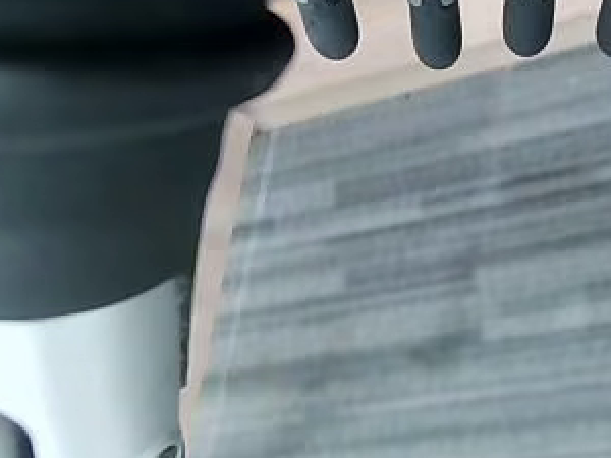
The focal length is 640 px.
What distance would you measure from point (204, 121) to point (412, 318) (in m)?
0.617

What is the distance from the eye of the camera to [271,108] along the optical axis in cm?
70.9

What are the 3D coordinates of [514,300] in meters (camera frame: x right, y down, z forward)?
(0.204, 0.070, 0.611)

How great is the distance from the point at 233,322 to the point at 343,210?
0.578ft

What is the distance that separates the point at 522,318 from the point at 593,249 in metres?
0.096

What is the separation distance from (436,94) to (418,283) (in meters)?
0.205

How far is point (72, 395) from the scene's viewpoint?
7.0 centimetres

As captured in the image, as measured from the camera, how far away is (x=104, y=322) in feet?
0.211

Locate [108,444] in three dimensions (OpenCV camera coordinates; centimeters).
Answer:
(-2.1, 2.4, 7.7)

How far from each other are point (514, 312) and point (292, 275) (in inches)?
9.73

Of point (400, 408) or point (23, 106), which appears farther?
point (400, 408)

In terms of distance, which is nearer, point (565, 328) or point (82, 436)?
point (82, 436)

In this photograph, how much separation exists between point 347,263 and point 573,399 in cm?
26.6

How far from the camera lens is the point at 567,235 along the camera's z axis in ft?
1.956

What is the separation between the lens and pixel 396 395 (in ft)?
2.144

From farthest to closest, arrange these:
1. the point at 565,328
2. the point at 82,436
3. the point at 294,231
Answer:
the point at 294,231
the point at 565,328
the point at 82,436

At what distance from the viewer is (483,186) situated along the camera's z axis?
0.641m

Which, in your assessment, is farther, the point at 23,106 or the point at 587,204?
the point at 587,204

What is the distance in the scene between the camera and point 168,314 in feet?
0.238

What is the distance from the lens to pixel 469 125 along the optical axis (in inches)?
25.83

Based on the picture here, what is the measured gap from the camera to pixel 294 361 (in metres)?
0.710

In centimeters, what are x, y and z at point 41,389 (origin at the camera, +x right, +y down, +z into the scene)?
(-2.5, 1.5, 6.8)

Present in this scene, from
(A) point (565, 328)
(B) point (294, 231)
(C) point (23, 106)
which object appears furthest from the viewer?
(B) point (294, 231)
